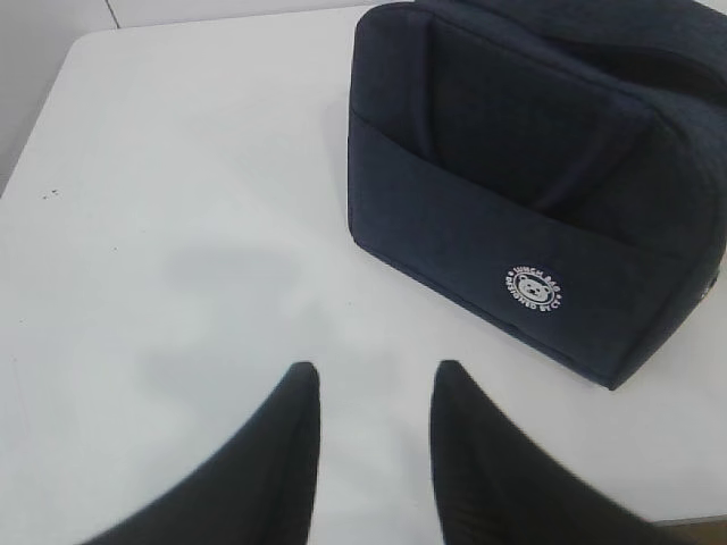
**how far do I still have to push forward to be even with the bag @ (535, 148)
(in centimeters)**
17.0 centimeters

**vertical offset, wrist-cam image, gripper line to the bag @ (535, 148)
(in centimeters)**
2.3 centimeters up

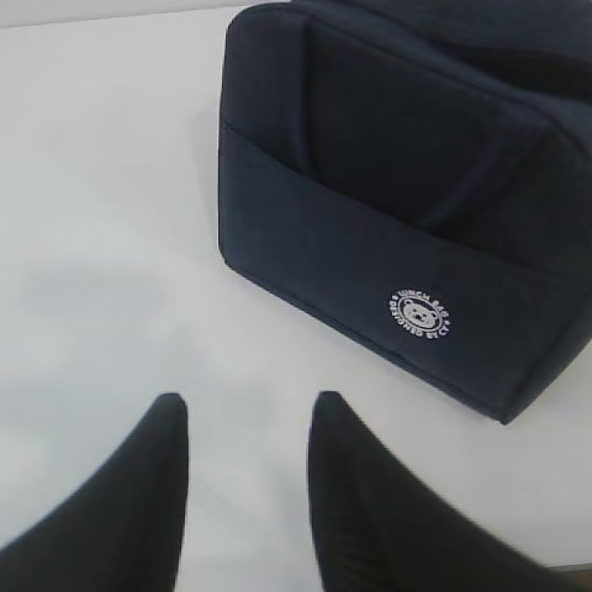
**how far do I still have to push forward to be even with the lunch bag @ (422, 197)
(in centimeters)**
17.5 centimeters

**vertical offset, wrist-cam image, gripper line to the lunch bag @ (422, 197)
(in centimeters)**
0.5 centimeters up

